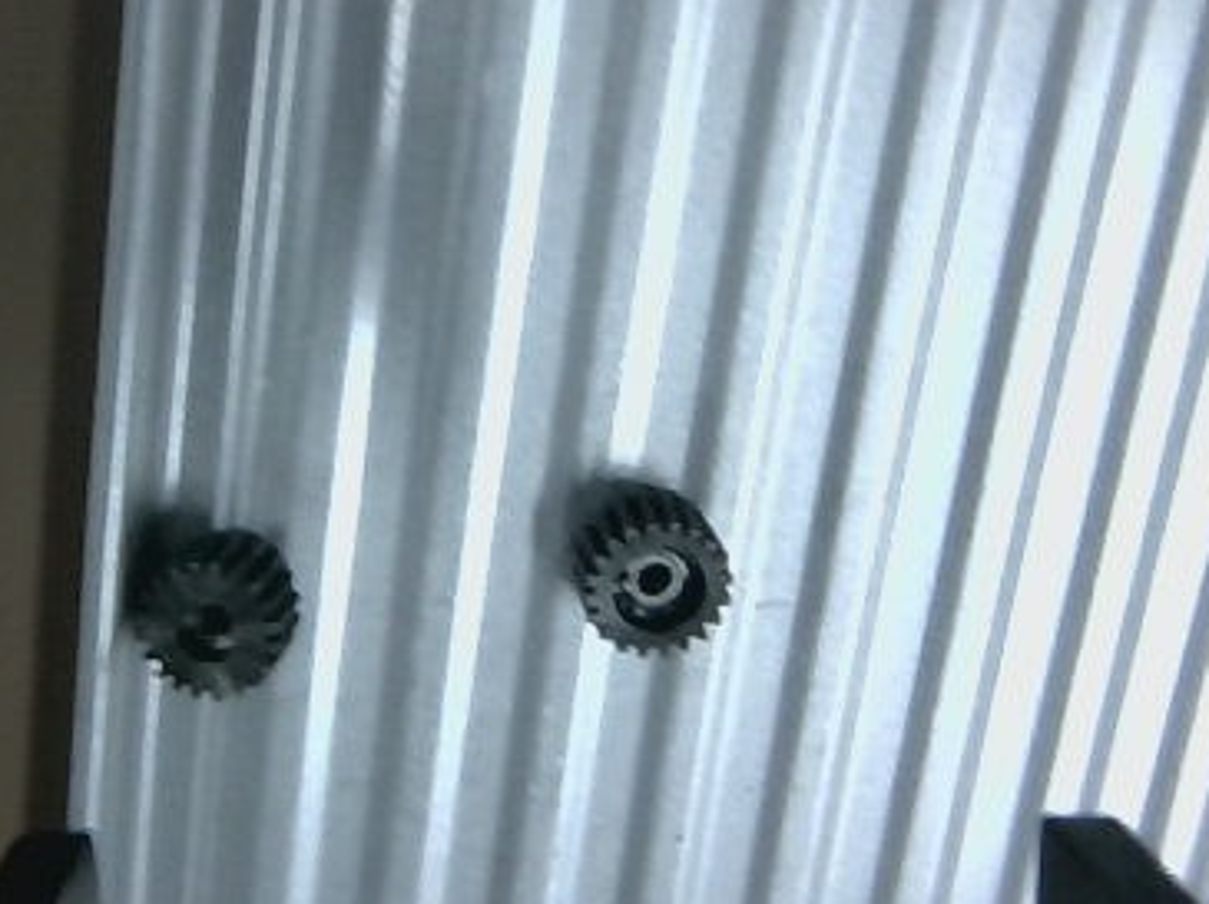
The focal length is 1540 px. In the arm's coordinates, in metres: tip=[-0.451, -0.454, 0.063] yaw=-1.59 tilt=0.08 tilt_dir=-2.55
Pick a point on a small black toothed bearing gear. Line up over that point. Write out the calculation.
Small black toothed bearing gear: at (654, 571)
Going straight down, the gripper lands at: (503, 613)
Offset right in the picture ≈ 0.021 m
Offset up in the picture ≈ 0.007 m
Picture right, in the arm's axes = (cos(yaw), sin(yaw)) = (cos(-1.59), sin(-1.59)) = (-0.019, -1.000)
Picture up, in the arm's axes = (-sin(yaw), cos(yaw)) = (1.000, -0.019)
Move = offset right × picture right + offset up × picture up = 0.021 × (-0.019, -1.000) + 0.007 × (1.000, -0.019) = (0.007, -0.021) m
Target = tip + move = (-0.451, -0.454) + (0.007, -0.021) = (-0.444, -0.475) m
Length of the move = √(0.007² + (-0.021)²) = 0.022 m
Lined up already (within 0.02 m)? 0.022 ≥ 0.02, so no
